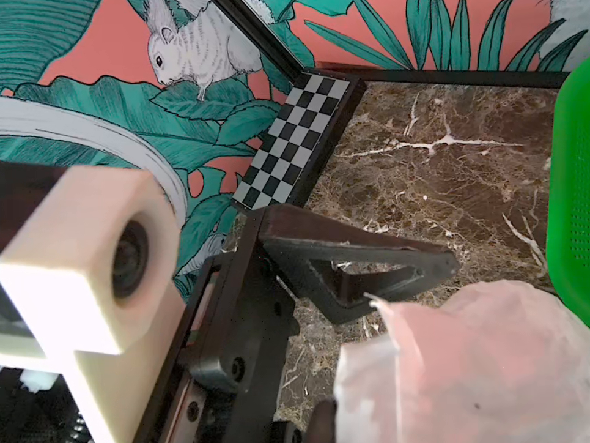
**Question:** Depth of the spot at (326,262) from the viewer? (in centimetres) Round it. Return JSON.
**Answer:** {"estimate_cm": 19}

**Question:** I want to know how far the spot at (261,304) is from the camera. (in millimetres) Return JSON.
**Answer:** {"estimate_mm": 171}

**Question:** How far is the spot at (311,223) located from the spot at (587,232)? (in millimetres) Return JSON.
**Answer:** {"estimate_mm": 346}

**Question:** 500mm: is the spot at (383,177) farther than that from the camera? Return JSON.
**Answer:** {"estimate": true}

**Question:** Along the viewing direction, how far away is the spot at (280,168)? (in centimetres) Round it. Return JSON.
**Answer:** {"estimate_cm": 70}

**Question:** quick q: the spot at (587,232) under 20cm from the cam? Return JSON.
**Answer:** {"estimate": false}

